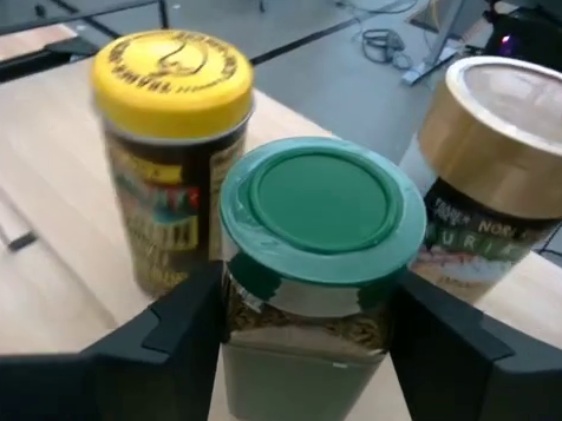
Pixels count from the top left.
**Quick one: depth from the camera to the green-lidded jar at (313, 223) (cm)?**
7.8 centimeters

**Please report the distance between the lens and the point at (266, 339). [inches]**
3.4 inches

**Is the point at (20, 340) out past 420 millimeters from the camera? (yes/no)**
No

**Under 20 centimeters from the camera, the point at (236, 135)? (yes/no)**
Yes

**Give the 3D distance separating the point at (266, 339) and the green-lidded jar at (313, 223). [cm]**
2.9 centimeters

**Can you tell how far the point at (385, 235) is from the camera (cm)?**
7.8 centimeters

